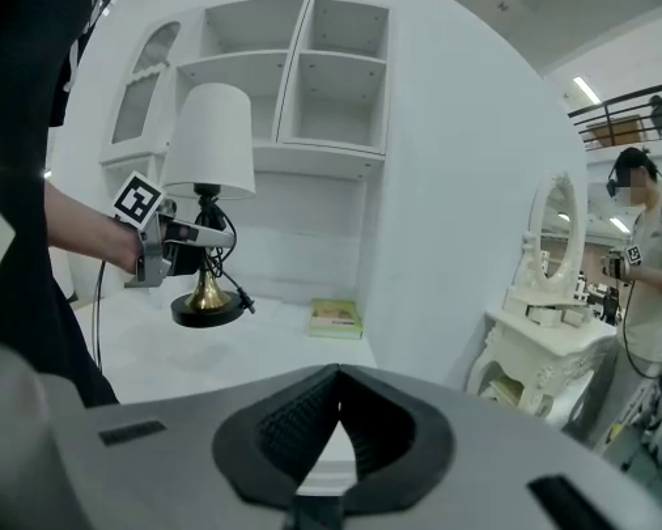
[request] Kindly provide the distance between the surface at column 400, row 200 and the surface at column 459, row 282.
[reply] 457 mm
[request] Depth check: which is nearer the camera, the surface at column 207, row 121 or the surface at column 441, row 191?
[reply] the surface at column 207, row 121
[request] How far apart, point to point, are the surface at column 233, row 147 and the surface at column 270, row 181?
[reply] 496 mm
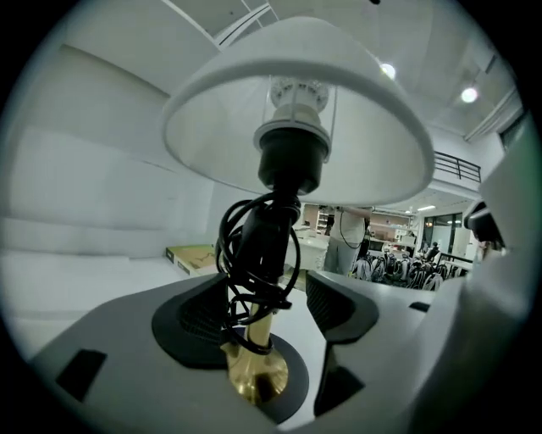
[request] Kindly provide the distance between the surface at column 359, row 266 and the surface at column 341, row 271.
[reply] 1055 mm
[request] Depth check: which is nearer the camera, the surface at column 358, row 219 or the surface at column 176, row 279?
[reply] the surface at column 176, row 279
[request] How far apart, point to point, are the surface at column 182, row 203 and the surface at column 358, row 219?
[reply] 1415 mm
